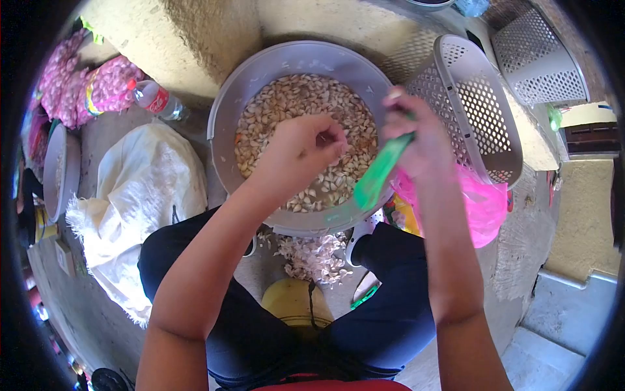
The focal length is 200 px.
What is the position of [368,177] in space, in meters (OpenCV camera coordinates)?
(0.058, -0.029, 0.238)

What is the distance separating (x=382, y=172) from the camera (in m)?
0.228

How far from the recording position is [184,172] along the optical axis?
393 mm

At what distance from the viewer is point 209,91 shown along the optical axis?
0.421 m

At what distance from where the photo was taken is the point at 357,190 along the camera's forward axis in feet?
0.807

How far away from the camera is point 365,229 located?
64.9cm

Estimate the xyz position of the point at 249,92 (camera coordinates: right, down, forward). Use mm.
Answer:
(-224, -339, 534)

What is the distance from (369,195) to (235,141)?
18.72 inches

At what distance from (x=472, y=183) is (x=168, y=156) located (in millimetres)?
707

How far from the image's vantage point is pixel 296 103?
1.958ft

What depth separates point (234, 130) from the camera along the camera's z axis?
53.8 cm

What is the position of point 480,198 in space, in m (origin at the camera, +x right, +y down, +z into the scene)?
(0.323, -0.007, 0.313)

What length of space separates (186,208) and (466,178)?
633 millimetres

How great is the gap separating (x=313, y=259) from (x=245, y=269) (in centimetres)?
24.9

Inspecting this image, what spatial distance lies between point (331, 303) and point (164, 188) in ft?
2.285

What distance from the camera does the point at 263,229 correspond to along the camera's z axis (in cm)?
65.8

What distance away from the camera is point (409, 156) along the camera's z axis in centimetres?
20.3
